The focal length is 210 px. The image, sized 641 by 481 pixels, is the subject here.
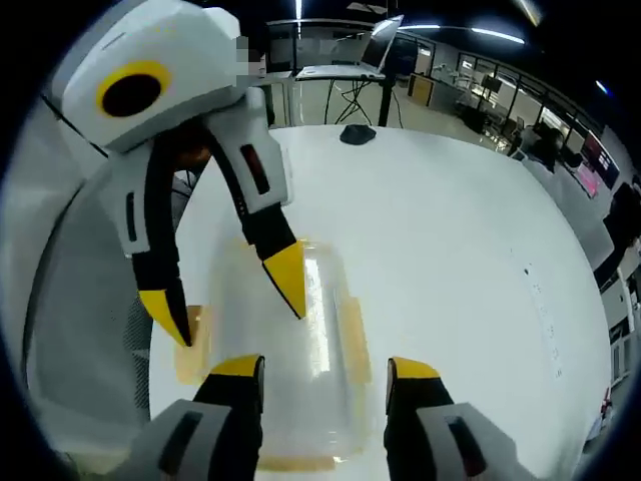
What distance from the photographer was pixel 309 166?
0.370 m

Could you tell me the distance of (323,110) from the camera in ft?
7.182

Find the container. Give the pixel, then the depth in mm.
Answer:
(300,390), 172 mm

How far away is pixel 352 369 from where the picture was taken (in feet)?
0.605

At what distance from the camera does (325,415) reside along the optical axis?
0.157 meters

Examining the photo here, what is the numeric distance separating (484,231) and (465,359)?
0.231 meters

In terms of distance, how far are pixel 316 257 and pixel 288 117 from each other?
70.74 inches

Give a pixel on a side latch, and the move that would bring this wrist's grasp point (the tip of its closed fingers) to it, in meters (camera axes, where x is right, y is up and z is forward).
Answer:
(191, 346), offset (-0.104, -0.011, -0.008)

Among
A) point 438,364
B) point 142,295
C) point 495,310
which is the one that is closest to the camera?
point 142,295

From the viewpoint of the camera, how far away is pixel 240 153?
0.086 meters

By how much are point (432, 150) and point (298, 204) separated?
0.401 metres

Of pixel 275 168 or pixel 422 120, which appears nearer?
pixel 275 168

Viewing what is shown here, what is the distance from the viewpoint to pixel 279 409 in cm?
15.9

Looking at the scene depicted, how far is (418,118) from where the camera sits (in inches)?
98.48

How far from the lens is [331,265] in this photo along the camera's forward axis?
0.252 m

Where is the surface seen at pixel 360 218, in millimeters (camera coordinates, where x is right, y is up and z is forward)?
(55, 50, 296)

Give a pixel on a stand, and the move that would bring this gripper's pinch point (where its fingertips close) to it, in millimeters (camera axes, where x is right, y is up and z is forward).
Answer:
[387,98], offset (244, 662, 505)

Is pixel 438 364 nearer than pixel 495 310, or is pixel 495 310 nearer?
pixel 438 364

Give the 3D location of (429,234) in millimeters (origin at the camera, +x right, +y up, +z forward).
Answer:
(159, 28, 283)

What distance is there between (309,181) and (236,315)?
241mm
